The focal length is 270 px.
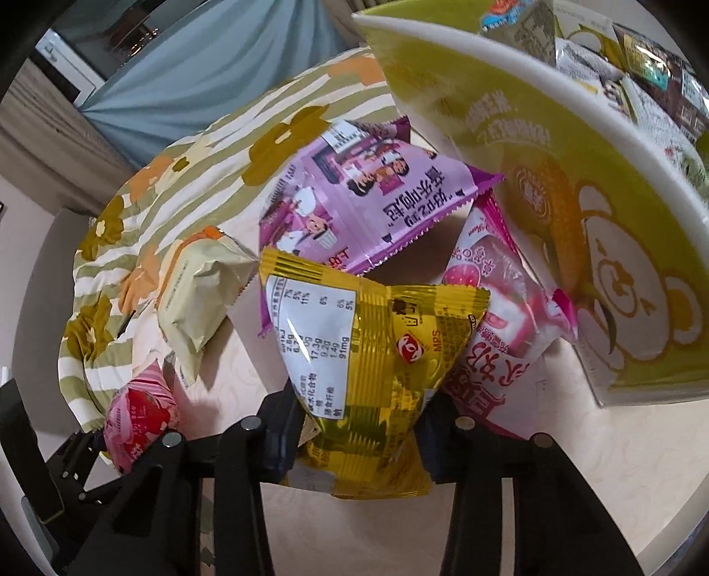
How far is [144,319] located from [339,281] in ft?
1.050

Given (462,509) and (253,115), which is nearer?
(462,509)

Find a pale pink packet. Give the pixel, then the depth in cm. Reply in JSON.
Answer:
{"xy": [500, 311], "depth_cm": 10.6}

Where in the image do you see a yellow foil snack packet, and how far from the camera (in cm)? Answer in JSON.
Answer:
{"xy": [367, 351], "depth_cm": 8.0}

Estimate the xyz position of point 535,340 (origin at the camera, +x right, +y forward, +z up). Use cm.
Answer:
(7.4, 9.3, -1.5)

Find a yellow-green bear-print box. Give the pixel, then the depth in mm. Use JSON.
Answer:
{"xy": [577, 199], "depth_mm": 63}

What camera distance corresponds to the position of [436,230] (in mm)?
173

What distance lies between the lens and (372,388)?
0.259 feet

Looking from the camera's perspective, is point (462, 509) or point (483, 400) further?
point (483, 400)

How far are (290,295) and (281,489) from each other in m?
0.148

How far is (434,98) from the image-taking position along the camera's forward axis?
12.2 centimetres

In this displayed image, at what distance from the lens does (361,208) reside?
11.8 cm

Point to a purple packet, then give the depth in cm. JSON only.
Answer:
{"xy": [367, 199], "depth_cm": 11.7}

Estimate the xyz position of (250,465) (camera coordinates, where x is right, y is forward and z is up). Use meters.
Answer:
(-0.028, 0.059, -0.043)

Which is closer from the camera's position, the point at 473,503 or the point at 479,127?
the point at 473,503

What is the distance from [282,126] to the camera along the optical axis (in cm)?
59.5

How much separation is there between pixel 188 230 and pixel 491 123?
2.414 feet

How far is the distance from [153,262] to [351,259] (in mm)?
812

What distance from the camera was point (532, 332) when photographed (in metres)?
0.095

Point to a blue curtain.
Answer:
[199,80]

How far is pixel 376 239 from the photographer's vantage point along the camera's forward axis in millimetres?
123

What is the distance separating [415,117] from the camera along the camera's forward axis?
0.182 meters
